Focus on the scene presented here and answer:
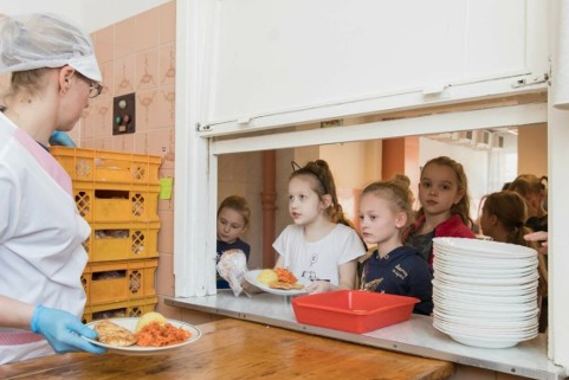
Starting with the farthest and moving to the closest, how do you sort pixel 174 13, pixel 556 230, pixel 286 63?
pixel 174 13 > pixel 286 63 > pixel 556 230

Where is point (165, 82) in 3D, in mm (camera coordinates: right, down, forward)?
(-525, -472, 2260)

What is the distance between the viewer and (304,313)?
5.16ft

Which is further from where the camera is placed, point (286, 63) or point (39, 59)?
point (286, 63)

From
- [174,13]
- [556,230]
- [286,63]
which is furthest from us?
[174,13]

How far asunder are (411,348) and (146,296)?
1272mm

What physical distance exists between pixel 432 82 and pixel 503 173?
5.06 meters

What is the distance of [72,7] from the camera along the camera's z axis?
2.72 meters

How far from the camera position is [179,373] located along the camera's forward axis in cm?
122

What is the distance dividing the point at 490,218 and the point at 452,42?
154cm

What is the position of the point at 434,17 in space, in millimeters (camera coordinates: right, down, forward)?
(424, -487, 1478)

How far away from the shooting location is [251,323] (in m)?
1.73

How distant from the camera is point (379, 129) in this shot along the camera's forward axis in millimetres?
1596

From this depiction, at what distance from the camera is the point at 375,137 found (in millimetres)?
1591

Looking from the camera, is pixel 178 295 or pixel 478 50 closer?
pixel 478 50

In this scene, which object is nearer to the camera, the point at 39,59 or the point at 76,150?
the point at 39,59

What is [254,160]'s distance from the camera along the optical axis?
3.18 meters

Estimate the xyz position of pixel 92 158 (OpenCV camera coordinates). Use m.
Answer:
(-0.75, -0.12, 2.00)

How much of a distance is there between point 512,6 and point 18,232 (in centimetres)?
141

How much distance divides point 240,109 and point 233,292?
0.76 metres

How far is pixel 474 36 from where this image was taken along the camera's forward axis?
1.40 meters

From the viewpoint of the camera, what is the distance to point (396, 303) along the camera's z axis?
159 centimetres

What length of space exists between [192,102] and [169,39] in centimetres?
35
